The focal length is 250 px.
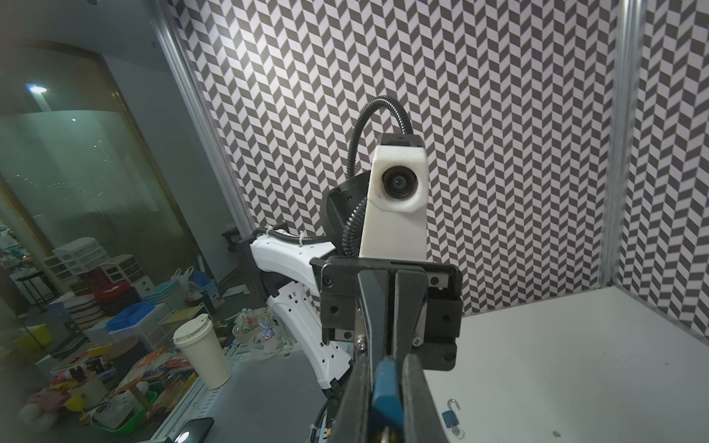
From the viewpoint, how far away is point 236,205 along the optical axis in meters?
0.653

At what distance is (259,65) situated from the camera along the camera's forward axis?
1.873 ft

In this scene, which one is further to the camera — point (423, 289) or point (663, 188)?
point (663, 188)

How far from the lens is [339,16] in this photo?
1.788 ft

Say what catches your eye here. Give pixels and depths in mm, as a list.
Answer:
- blue padlock (385,387): 71 mm

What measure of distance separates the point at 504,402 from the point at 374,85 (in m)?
0.708

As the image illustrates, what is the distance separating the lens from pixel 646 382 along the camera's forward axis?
0.478 m

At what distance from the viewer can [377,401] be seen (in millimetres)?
67

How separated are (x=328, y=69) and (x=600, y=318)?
88.8 cm

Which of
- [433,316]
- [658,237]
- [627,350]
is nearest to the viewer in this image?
[433,316]

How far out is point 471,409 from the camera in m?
0.501

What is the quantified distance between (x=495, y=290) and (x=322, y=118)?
677 millimetres

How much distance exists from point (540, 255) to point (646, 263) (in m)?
0.228

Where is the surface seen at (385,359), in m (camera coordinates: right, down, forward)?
(0.002, 0.047, 0.099)

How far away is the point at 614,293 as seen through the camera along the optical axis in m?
0.701

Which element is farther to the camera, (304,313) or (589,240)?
(589,240)

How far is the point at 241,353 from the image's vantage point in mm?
790

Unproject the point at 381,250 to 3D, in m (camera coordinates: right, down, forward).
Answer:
(0.001, 0.010, 0.168)
